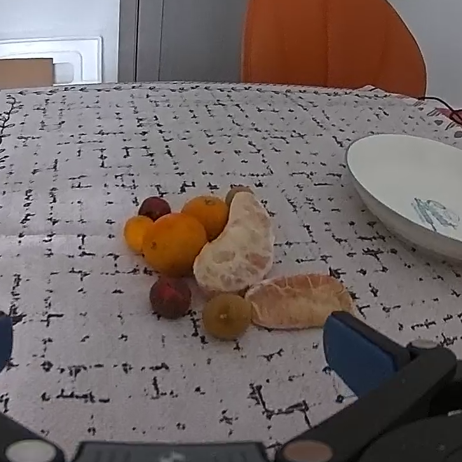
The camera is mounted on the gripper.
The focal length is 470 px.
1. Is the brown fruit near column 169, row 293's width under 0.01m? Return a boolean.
False
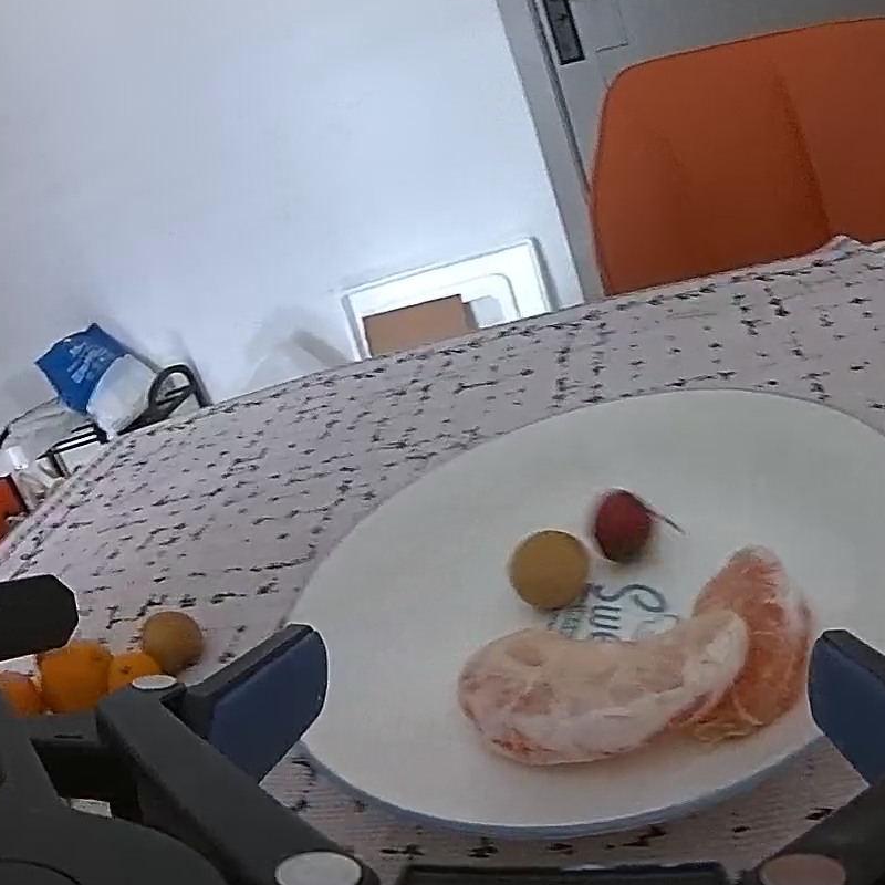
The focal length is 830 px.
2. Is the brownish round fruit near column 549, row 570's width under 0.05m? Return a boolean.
True
